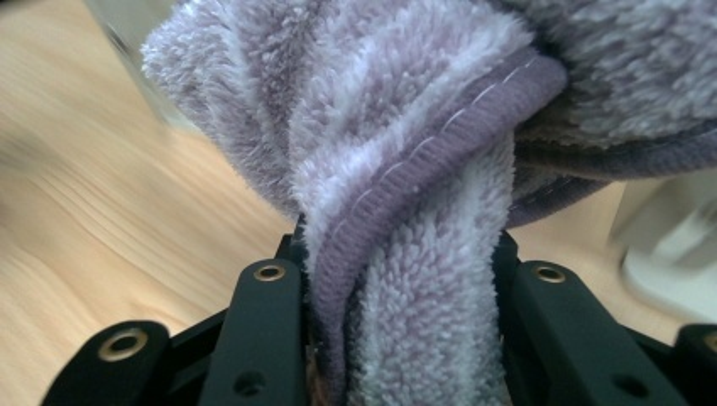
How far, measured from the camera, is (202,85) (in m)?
0.079

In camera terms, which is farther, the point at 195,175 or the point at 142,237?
the point at 195,175

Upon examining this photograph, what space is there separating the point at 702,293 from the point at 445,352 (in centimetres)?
12.5

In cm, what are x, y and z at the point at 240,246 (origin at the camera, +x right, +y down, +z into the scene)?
(-4.9, 1.8, 15.4)

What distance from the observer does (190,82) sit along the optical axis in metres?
0.080

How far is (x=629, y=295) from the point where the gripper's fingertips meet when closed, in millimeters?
95

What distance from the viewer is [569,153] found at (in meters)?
0.073

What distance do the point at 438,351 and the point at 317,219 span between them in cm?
3.3

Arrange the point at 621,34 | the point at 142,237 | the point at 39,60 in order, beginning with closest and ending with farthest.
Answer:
the point at 621,34, the point at 142,237, the point at 39,60

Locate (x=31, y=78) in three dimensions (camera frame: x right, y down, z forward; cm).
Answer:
(-21.4, -8.1, 23.9)

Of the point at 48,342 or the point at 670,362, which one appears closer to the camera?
the point at 670,362

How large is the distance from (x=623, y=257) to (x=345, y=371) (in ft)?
0.412

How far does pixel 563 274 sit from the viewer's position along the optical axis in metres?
0.072

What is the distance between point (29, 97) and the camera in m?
0.227

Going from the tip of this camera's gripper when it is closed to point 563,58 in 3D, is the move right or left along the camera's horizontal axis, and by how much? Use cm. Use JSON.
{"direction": "right", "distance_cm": 2.4}

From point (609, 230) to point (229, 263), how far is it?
0.154 metres

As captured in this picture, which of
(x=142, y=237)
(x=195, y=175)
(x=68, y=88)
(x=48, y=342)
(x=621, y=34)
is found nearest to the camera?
(x=621, y=34)

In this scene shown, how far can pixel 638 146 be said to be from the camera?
0.062 meters

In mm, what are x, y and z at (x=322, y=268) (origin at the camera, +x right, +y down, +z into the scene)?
(-7, 12, 68)

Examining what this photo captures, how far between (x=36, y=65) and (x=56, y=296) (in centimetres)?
19.5

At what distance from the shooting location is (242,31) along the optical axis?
2.79 inches

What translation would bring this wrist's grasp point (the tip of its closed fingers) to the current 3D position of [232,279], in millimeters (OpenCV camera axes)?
(-58, 24, 32)

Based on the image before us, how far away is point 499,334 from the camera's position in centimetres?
7.2

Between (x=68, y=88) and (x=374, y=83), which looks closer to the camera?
(x=374, y=83)

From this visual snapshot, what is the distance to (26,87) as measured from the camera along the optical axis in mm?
234

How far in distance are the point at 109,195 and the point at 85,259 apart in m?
0.035

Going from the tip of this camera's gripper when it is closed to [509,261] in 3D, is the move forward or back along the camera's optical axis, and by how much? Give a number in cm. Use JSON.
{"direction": "back", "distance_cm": 3.8}
